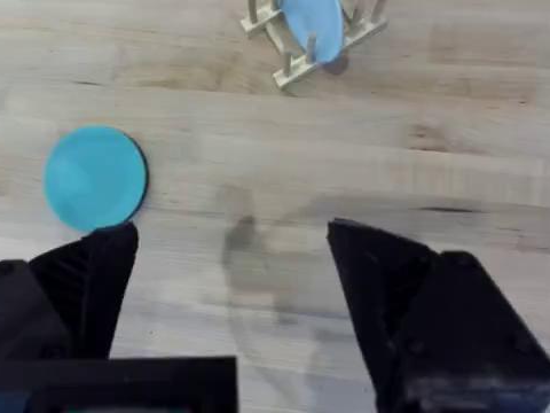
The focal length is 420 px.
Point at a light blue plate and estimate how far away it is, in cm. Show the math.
Location: (95, 176)
Endpoints: (44, 190), (145, 164)
Size in pixels = sqrt((145 - 44)^2 + (190 - 164)^2) = 104 px
Actual size ≈ 11.7 cm
Distance = focal length * actual size / size in pixels = 420 * 11.7 / 104 = 47.2 cm
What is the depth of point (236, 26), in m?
0.454
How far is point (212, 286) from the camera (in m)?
0.440
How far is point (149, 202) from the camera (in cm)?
45.3
